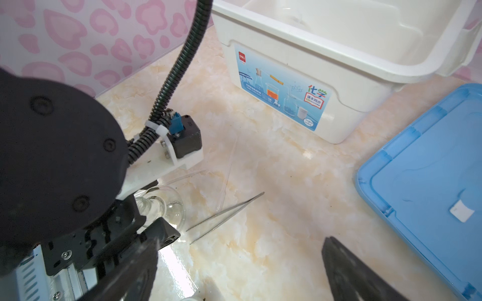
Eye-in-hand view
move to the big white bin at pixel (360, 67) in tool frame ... right: 123 millimetres; up: 82 millimetres; forward: 122 millimetres
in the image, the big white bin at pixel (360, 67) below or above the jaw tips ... above
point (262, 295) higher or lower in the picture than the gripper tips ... lower
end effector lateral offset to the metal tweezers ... right: 9 millimetres
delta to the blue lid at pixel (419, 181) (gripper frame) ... right: 286 millimetres; down: 71 millimetres; forward: 153 millimetres
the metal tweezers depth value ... 284 millimetres
